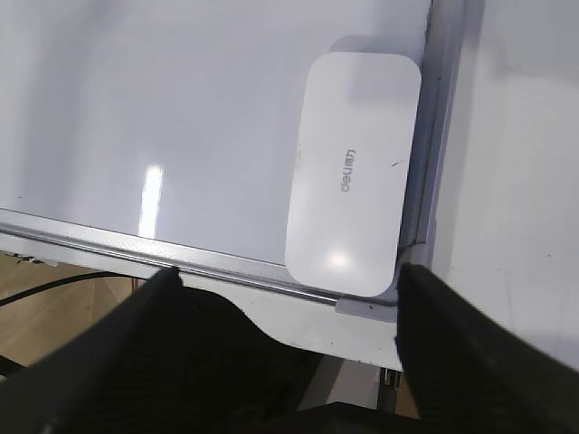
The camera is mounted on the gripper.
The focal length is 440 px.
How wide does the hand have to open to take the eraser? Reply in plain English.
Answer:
Around 6cm across.
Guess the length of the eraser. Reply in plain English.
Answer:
Looks like 13cm.
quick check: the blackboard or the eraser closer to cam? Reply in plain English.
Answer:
The eraser is nearer the lens.
